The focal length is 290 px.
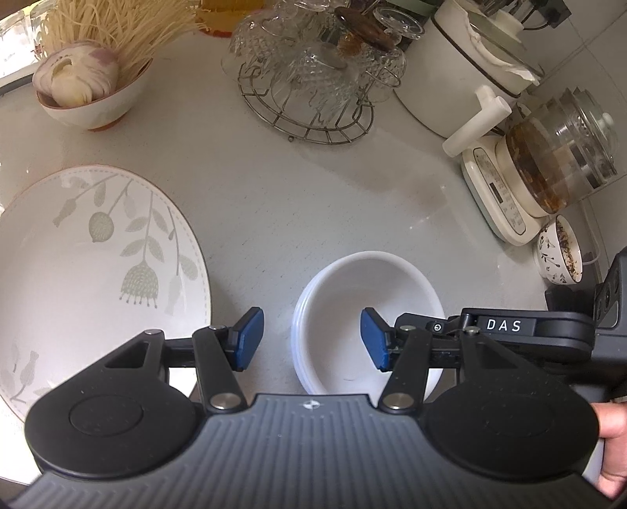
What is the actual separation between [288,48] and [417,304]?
0.767 feet

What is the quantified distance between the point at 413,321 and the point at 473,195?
263mm

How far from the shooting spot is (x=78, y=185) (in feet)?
0.511

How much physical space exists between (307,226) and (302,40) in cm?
16.6

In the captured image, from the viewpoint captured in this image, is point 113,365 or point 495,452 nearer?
point 495,452

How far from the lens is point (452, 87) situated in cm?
30.9

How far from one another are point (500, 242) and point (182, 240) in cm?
40.7

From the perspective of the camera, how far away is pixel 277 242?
0.244 m

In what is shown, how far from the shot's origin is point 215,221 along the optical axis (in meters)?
0.231

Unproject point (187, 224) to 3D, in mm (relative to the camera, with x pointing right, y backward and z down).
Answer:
(-75, -167, -12)

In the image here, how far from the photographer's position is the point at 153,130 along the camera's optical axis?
23.5cm

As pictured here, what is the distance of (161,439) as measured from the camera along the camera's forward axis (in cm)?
4.3

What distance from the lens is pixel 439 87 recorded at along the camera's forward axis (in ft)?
1.052

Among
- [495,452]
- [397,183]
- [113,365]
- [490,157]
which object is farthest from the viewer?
[490,157]

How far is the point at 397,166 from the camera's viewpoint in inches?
12.98

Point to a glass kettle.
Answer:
[557, 157]

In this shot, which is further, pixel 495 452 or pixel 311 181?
pixel 311 181

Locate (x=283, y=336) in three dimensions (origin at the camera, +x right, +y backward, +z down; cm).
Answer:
(-2.2, -21.9, 7.1)

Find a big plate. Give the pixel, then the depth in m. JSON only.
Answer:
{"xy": [98, 274], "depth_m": 0.168}
